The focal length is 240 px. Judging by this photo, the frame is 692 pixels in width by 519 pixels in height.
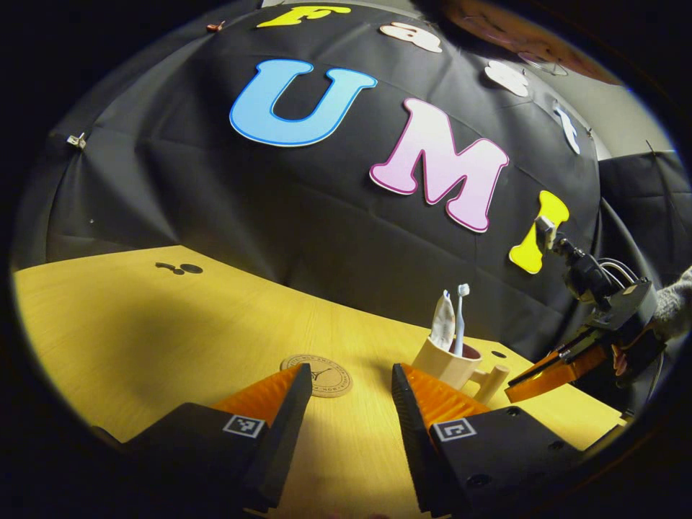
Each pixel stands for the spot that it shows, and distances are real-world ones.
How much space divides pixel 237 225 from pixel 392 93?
1.775 ft

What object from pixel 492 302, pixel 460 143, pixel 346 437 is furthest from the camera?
pixel 492 302

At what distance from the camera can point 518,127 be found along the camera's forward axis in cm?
47.0

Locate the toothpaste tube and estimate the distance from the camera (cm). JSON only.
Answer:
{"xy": [442, 322], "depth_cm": 25.9}

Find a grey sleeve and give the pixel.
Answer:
(679, 299)

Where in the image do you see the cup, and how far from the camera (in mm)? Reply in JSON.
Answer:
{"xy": [447, 360], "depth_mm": 221}

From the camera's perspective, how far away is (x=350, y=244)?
1.781ft

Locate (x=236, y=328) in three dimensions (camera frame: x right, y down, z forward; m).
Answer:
(-0.147, 0.104, 0.273)

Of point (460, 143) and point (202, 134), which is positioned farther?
point (460, 143)

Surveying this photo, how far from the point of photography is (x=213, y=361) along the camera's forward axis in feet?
0.600

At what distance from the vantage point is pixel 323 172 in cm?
47.5

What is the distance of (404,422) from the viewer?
8.5cm

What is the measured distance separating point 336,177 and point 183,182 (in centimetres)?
39.4

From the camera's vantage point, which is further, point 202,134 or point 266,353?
point 202,134

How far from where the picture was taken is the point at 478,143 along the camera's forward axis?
1.567 feet

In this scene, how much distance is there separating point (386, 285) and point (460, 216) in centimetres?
27.9

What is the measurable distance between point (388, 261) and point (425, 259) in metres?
0.098

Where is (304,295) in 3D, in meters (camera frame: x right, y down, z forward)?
(-0.105, 0.102, 0.568)

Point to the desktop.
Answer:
[134, 324]

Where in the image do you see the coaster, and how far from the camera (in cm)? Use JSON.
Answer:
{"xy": [321, 376], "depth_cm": 22.5}

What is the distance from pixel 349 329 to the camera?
0.428 meters

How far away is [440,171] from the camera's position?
488 mm
